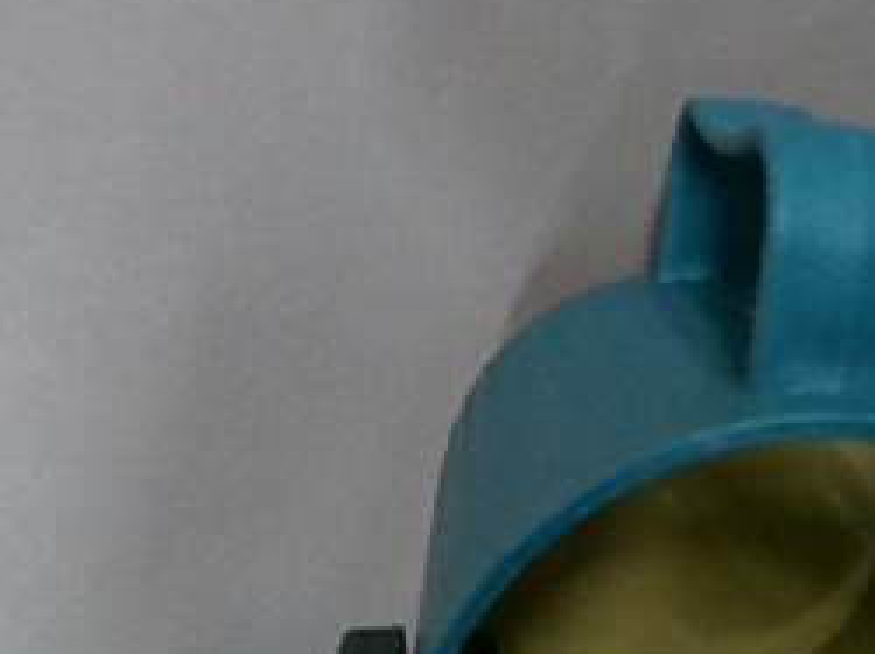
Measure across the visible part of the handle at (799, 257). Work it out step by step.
Actual size ≈ 2.6 cm
Opposite edges: (777, 389), (823, 123)
Size in the image = √((823 - 777)² + (389 - 123)²) = 270 px
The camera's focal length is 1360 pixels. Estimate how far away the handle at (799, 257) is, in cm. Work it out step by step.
Depth = focal length × actual size / size in the image = 1360 × 2.6 / 270 = 13.1 cm
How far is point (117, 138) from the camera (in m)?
0.230
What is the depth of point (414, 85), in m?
0.228
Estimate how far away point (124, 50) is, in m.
0.226
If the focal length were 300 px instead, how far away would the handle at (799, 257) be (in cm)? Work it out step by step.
Depth = focal length × actual size / size in the image = 300 × 2.6 / 270 = 2.9 cm
